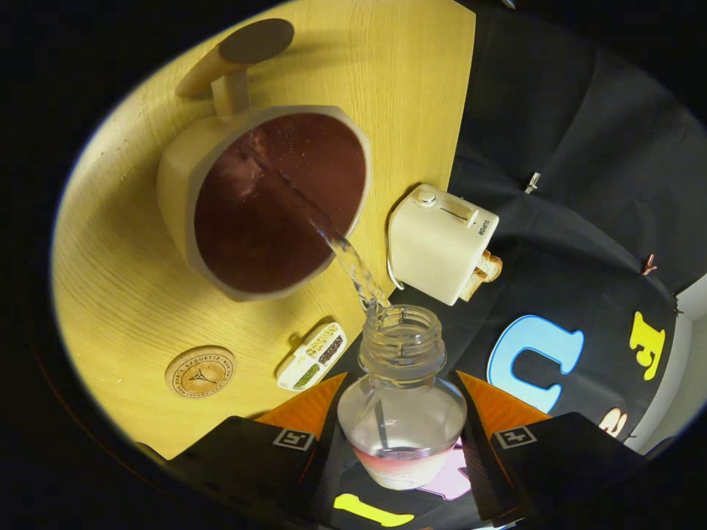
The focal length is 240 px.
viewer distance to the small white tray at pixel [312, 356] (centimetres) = 36.2
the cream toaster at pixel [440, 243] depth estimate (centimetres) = 33.7
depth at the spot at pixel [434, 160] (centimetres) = 41.7
